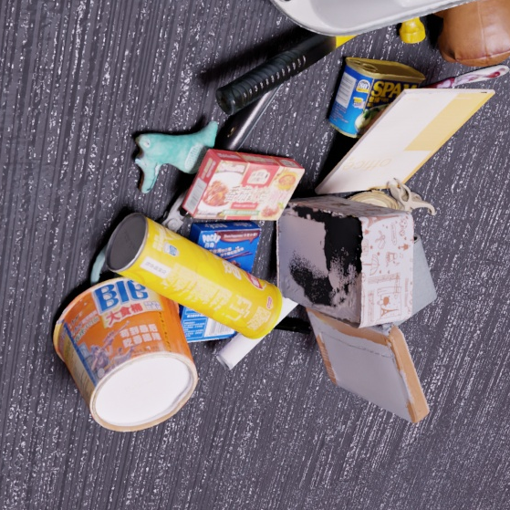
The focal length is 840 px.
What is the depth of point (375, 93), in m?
0.982
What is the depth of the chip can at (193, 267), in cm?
94.7
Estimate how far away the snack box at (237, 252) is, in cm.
102.6
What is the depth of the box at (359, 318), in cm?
101.0
